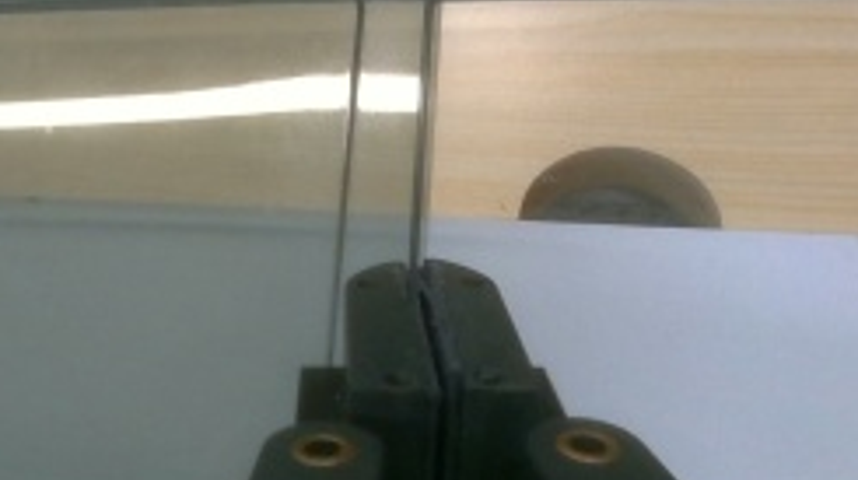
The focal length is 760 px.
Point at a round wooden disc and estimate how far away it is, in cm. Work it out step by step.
Pixel: (621, 190)
Endpoints: (530, 187), (705, 187)
Span in pixels = 705 - 530 = 175 px
Real span ≈ 4.4 cm
Depth = focal length · real span / span in pixels = 760 · 4.4 / 175 = 19.1 cm
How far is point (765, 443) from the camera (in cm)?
14.1
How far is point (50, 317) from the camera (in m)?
0.195
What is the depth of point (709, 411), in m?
0.146
